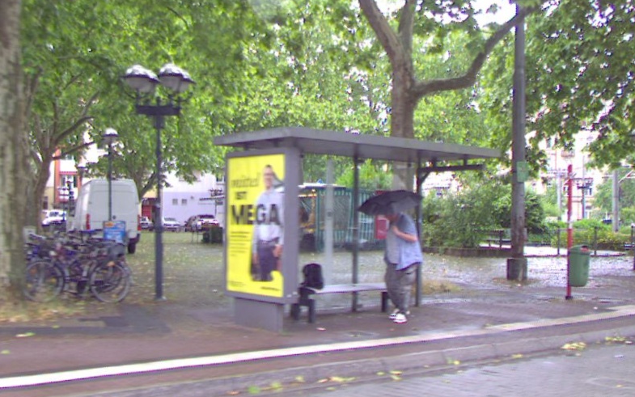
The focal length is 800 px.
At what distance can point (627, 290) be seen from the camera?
665 inches

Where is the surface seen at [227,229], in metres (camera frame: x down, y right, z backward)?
(0.40, -1.21, -10.64)

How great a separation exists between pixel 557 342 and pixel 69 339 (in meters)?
6.25

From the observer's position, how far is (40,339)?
8539 mm

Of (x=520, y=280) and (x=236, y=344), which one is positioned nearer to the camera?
(x=236, y=344)

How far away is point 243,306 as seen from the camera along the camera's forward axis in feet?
34.2

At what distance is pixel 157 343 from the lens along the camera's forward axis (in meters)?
8.66

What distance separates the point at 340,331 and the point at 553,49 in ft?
63.3

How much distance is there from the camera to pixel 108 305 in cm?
1260

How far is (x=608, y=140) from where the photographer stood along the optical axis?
109 ft

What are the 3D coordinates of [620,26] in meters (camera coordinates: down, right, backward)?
(-5.57, 10.12, -28.54)

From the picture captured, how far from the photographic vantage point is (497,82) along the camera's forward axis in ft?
84.7

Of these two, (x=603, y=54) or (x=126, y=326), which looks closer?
(x=126, y=326)

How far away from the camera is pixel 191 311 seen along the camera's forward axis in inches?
465

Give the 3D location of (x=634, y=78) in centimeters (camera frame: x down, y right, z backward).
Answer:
(-443, 1216, -3273)

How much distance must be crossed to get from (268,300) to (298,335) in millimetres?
594

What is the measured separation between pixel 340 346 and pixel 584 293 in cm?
841

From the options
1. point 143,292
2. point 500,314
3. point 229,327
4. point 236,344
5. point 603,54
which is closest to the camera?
point 236,344

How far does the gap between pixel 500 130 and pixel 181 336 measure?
22.0 metres

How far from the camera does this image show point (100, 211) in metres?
27.6

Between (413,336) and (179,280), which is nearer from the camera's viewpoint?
(413,336)

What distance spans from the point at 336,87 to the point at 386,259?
2331 inches

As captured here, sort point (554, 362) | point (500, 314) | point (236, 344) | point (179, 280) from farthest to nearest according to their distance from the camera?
point (179, 280)
point (500, 314)
point (554, 362)
point (236, 344)
